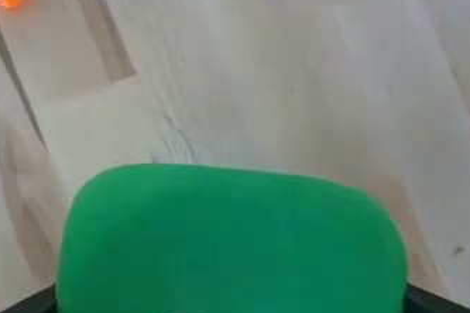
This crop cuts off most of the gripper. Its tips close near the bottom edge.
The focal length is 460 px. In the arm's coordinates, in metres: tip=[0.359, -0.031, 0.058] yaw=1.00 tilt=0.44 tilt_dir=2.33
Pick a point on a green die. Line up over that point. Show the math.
Green die: at (227, 312)
Going straight down, the gripper lands at: (232, 297)
Error right in the picture ≈ -0.004 m
Error up in the picture ≈ 0.000 m
Picture right, in the arm's axes = (cos(yaw), sin(yaw)) = (cos(1.00), sin(1.00)) = (0.540, 0.841)
Picture up, in the arm's axes = (-sin(yaw), cos(yaw)) = (-0.841, 0.540)
Move = error right × picture right + error up × picture up = -0.004 × (0.540, 0.841) + 0.000 × (-0.841, 0.540) = (-0.002, -0.003) m
Target = tip + move = (0.359, -0.031) + (-0.002, -0.003) = (0.357, -0.034) m
Distance to move = √((-0.002)² + (-0.003)²) = 0.004 m
Already lined up (within 0.02 m)? 0.004 < 0.02, so yes
